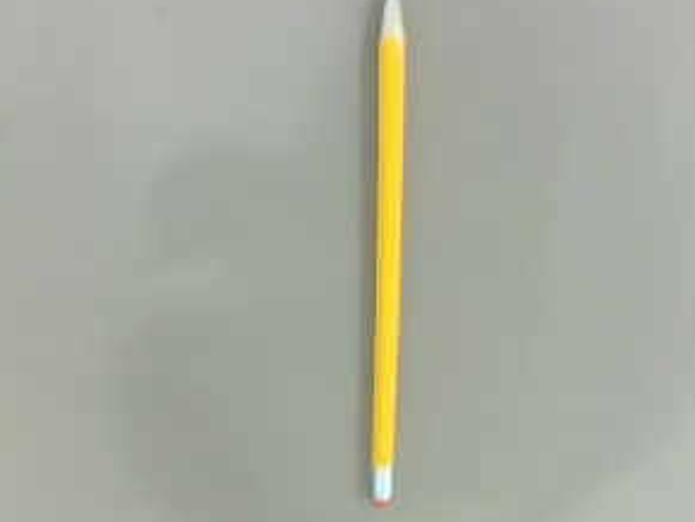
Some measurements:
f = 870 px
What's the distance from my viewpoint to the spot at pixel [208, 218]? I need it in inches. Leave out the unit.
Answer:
10.9
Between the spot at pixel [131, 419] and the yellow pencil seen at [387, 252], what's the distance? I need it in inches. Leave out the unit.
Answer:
4.2
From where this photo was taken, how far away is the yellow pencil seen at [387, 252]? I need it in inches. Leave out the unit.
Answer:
11.2
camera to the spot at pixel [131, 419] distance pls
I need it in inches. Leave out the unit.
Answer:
11.8
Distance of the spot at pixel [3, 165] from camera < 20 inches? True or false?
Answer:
true
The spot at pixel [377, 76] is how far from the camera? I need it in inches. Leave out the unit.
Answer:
10.4
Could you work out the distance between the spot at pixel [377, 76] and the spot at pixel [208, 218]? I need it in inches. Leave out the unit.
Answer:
2.7
